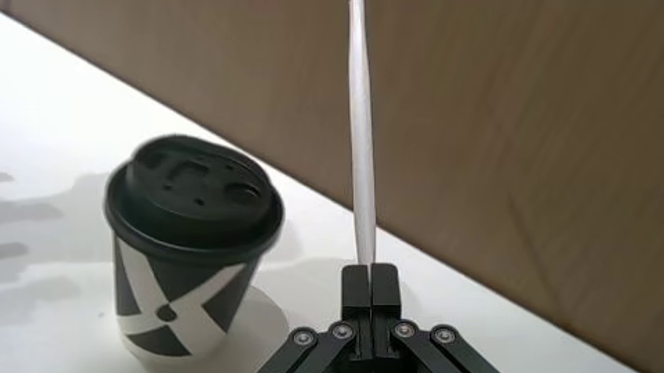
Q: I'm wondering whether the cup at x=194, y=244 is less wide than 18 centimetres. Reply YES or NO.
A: YES
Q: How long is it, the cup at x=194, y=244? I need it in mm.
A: 112 millimetres
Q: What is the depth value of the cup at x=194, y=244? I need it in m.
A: 0.244 metres
